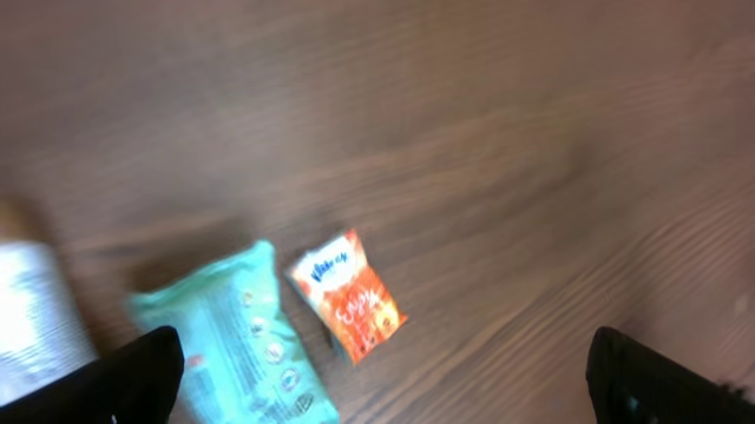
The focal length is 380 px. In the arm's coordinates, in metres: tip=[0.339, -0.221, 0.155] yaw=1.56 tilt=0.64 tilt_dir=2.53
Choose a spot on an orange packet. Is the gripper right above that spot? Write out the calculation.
Orange packet: pixel (334, 277)
Going straight down, the gripper lands at: (280, 282)
Gap right in the picture ≈ 0.031 m
Gap up in the picture ≈ 0.003 m
Picture right, in the arm's axes = (cos(yaw), sin(yaw)) = (cos(1.56), sin(1.56)) = (0.011, 1.000)
Picture up, in the arm's axes = (-sin(yaw), cos(yaw)) = (-1.000, 0.011)
Move = gap right · picture right + gap up · picture up = 0.031 · (0.011, 1.000) + 0.003 · (-1.000, 0.011) = (-0.003, 0.031) m
New position = tip + move = (0.339, -0.221) + (-0.003, 0.031) = (0.336, -0.190) m
Distance to move = √((-0.003)² + 0.031²) = 0.031 m
Lined up (within 0.02 m)? 0.031 ≥ 0.02, so no
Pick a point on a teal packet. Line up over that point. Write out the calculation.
Teal packet: pixel (250, 382)
Going straight down, the gripper lands at: (280, 282)
Gap right in the picture ≈ -0.016 m
Gap up in the picture ≈ -0.053 m
Picture right, in the arm's axes = (cos(yaw), sin(yaw)) = (cos(1.56), sin(1.56)) = (0.011, 1.000)
Picture up, in the arm's axes = (-sin(yaw), cos(yaw)) = (-1.000, 0.011)
Move = gap right · picture right + gap up · picture up = -0.016 · (0.011, 1.000) + (-0.053) · (-1.000, 0.011) = (0.053, -0.017) m
New position = tip + move = (0.339, -0.221) + (0.053, -0.017) = (0.392, -0.238) m
Distance to move = √(0.053² + (-0.017)²) = 0.056 m
Already lined up (within 0.02 m)? 0.056 ≥ 0.02, so no
